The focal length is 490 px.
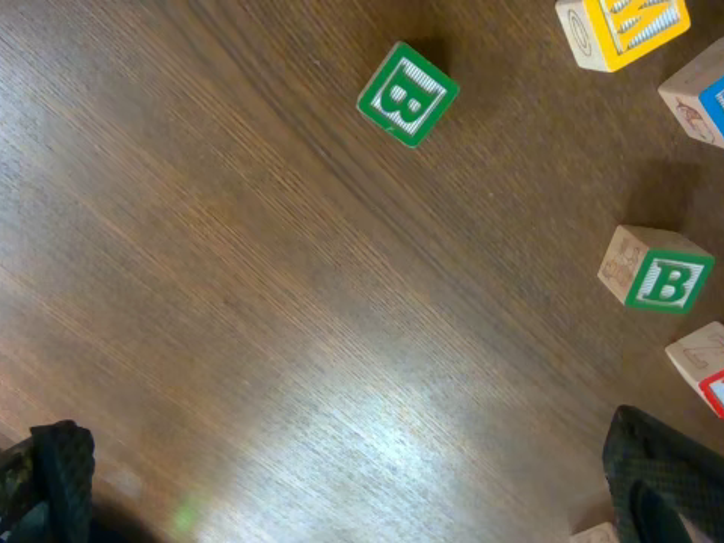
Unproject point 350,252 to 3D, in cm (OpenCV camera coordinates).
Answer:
(-0.6, -1.0, 25.6)

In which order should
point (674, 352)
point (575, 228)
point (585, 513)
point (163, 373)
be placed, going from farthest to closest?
point (585, 513) → point (163, 373) → point (674, 352) → point (575, 228)

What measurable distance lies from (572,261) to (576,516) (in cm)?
19.3

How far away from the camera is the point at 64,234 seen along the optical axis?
0.256 meters

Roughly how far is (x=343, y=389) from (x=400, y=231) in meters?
0.107

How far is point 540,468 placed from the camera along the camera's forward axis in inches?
12.56

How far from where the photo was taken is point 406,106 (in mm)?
195

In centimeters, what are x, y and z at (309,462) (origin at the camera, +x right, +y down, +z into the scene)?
(-3.5, 12.7, 32.3)

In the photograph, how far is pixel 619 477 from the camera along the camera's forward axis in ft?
0.290

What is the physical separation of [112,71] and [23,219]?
99mm

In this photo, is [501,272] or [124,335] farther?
[124,335]

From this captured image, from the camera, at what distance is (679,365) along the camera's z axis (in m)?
0.267

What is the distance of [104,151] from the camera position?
23.6cm

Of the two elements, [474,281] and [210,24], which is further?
[474,281]

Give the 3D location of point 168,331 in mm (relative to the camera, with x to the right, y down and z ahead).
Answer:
(-114, 35, 281)

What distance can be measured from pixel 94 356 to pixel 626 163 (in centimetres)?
31.1

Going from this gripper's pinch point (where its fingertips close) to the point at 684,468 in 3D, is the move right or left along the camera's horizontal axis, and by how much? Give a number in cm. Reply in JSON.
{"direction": "right", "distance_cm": 5.3}

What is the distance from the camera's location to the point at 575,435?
306 mm

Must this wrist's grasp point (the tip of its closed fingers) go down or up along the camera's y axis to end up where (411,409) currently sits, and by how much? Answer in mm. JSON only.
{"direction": "down", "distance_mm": 50}

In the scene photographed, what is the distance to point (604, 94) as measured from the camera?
0.723 feet

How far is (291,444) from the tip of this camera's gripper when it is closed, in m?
0.239

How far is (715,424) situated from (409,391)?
181 millimetres

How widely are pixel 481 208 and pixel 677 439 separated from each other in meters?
0.175

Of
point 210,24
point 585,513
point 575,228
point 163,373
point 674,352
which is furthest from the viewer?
point 585,513

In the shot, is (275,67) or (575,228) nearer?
(275,67)

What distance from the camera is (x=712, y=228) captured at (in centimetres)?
24.6

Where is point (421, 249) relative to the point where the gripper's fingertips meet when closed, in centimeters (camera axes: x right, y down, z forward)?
(3.7, -4.5, 15.9)
